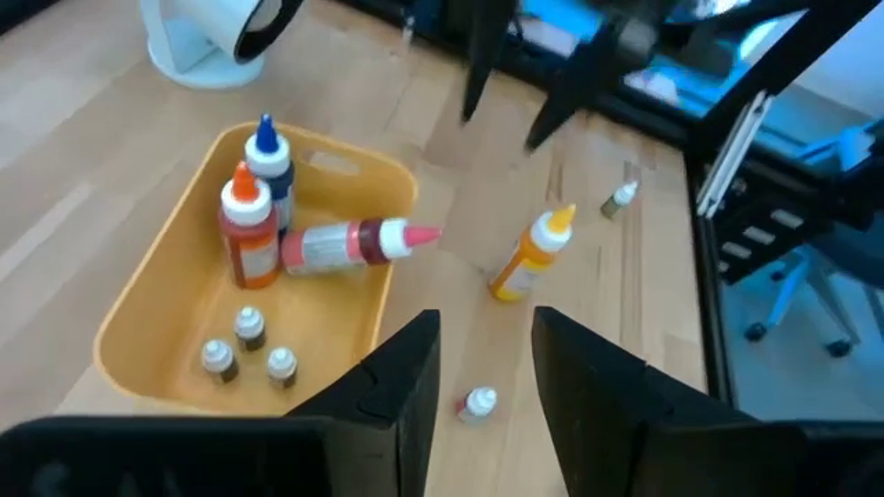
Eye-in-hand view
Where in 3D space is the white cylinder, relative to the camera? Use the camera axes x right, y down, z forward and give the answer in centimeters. (-20.0, -18.6, 37.3)
